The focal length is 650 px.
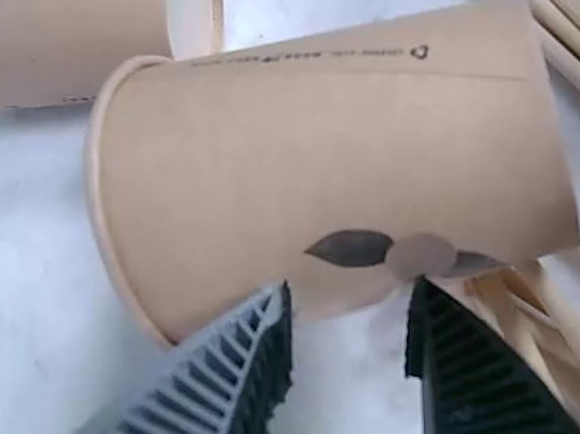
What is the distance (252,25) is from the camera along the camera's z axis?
205mm

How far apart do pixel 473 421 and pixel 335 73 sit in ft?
0.21

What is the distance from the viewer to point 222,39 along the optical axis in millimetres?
206

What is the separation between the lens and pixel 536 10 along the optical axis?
0.18m

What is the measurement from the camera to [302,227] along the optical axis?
4.65 inches

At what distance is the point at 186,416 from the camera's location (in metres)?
0.09

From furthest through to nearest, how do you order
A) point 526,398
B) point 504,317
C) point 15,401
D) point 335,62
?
point 15,401, point 504,317, point 335,62, point 526,398

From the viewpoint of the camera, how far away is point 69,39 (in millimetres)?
168

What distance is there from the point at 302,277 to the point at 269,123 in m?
0.03

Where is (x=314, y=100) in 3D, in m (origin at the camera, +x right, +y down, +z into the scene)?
(0.004, -0.021, 0.117)

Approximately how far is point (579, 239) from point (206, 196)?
2.69 inches

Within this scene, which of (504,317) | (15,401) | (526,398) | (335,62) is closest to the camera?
(526,398)

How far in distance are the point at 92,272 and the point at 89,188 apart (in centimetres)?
7.5

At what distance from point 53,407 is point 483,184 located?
0.14 m

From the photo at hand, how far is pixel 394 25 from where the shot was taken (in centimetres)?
12.3

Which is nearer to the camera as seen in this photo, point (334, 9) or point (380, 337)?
point (380, 337)

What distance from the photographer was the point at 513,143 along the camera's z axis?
108 millimetres

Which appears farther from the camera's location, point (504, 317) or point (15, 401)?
point (15, 401)

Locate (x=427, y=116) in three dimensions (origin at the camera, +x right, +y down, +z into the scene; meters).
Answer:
(0.024, -0.017, 0.111)

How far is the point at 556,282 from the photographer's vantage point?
0.16 m

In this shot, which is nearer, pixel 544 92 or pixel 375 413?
pixel 544 92

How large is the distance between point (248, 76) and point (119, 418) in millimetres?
65

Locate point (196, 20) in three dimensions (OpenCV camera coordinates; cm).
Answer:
(-2.8, -5.9, 19.3)
